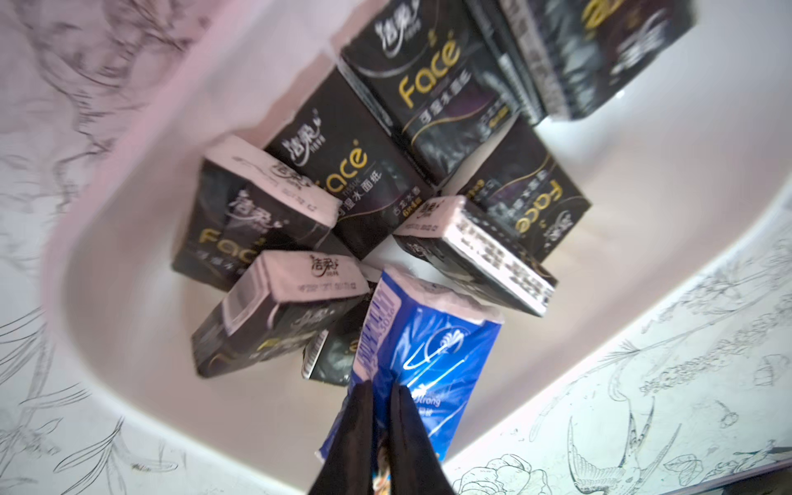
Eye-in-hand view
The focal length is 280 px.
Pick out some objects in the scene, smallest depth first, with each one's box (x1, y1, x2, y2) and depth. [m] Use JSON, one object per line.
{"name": "black tissue pack", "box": [192, 251, 369, 378], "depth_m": 0.089}
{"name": "black tissue pack", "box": [499, 0, 695, 120], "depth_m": 0.091}
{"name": "black tissue pack", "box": [172, 135, 340, 291], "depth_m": 0.094}
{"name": "black tissue pack", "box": [394, 196, 556, 316], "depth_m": 0.103}
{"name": "black tissue pack", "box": [339, 0, 519, 187], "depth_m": 0.106}
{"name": "black tissue pack", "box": [265, 69, 434, 259], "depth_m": 0.109}
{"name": "black tissue pack", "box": [454, 118, 591, 262], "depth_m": 0.125}
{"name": "black tissue pack", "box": [302, 280, 377, 386], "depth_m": 0.144}

